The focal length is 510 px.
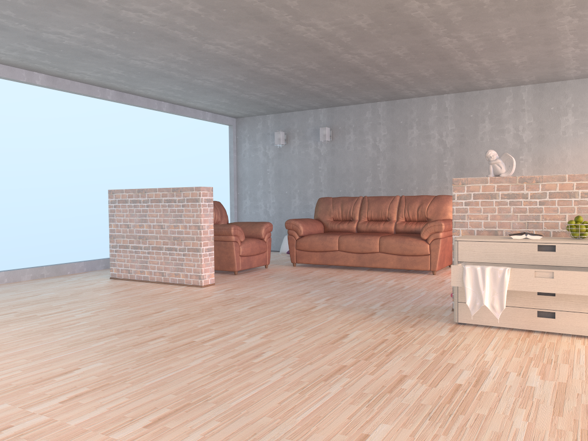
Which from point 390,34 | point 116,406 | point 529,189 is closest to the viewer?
point 116,406

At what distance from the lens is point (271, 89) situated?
712 cm

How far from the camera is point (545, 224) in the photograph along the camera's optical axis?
3705mm

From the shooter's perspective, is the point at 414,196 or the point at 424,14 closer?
the point at 424,14

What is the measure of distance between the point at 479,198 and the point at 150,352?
2.63 metres

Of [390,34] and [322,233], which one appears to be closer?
[390,34]

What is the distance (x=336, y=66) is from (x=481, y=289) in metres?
3.59

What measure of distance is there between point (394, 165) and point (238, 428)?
6.53 metres

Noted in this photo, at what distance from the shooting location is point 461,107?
749cm

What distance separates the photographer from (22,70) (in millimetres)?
5927

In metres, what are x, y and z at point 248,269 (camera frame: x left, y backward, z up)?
(0.58, -6.45, -0.61)

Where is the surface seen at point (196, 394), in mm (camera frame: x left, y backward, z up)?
(448, -2345, -800)

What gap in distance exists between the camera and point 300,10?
13.9 feet

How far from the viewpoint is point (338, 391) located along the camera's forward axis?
236cm

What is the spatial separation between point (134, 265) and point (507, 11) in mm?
4544

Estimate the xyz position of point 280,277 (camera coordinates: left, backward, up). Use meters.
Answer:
(0.16, -6.04, -0.67)

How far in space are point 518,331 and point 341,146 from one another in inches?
216

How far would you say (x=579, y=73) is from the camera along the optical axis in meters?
6.45

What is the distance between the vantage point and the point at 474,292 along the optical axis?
332 cm

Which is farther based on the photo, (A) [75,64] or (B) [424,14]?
(A) [75,64]

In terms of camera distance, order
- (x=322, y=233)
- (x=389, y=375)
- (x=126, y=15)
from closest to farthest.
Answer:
(x=389, y=375) → (x=126, y=15) → (x=322, y=233)

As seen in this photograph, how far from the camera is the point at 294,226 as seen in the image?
695 cm

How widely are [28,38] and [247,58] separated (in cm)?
214
